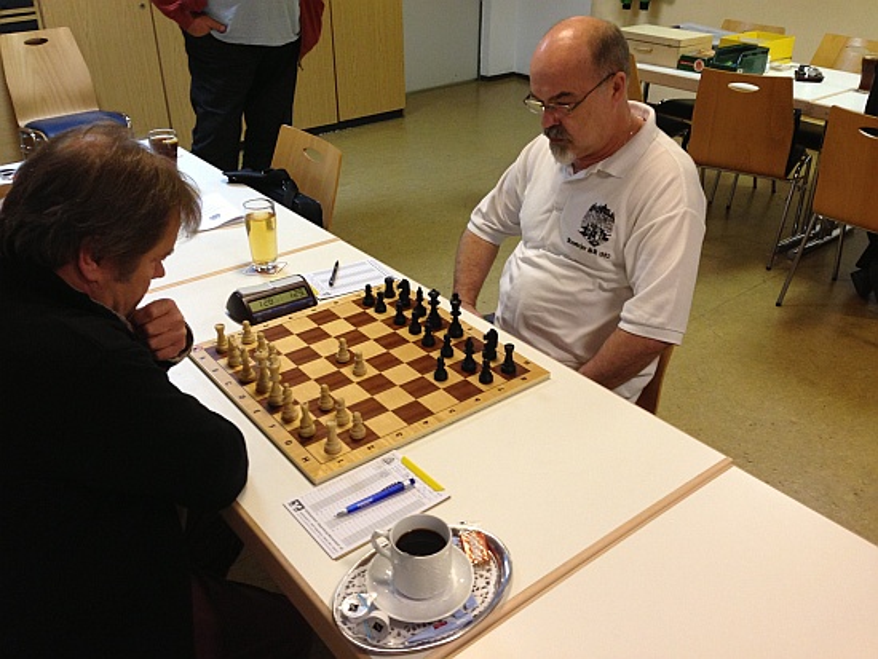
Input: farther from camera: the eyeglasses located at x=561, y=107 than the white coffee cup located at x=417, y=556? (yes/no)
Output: Yes.
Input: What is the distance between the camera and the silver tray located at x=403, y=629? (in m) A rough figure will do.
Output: Approx. 1.40 m.
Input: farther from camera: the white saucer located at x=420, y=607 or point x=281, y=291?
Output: Point x=281, y=291.
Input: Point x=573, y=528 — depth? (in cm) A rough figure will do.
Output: Approx. 152 cm.
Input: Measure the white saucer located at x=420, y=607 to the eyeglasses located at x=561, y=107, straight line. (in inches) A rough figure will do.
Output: Approx. 38 in.
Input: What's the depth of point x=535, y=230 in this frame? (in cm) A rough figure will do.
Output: Approx. 222 cm.
